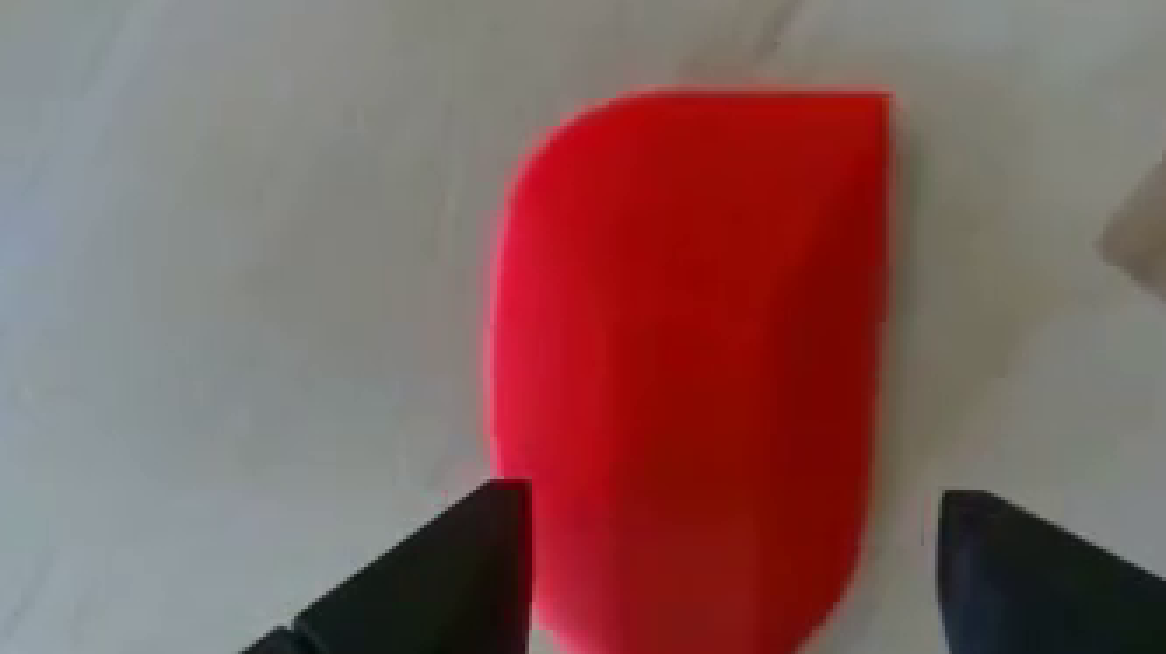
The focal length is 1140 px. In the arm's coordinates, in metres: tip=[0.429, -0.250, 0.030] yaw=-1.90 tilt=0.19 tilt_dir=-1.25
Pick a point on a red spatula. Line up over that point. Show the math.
Red spatula: at (695, 407)
Where the gripper would land: (716, 521)
Offset right in the image ≈ -0.002 m
Offset up in the image ≈ 0.012 m
Image right, in the arm's axes = (cos(yaw), sin(yaw)) = (cos(-1.90), sin(-1.90)) = (-0.323, -0.946)
Image up, in the arm's axes = (-sin(yaw), cos(yaw)) = (0.946, -0.323)
Move = offset right × image right + offset up × image up = -0.002 × (-0.323, -0.946) + 0.012 × (0.946, -0.323) = (0.012, -0.002) m
New position = tip + move = (0.429, -0.250) + (0.012, -0.002) = (0.441, -0.252) m
Distance to move = √(0.012² + (-0.002)²) = 0.012 m
Lined up to begin with (within 0.02 m)? 0.012 < 0.02, so yes
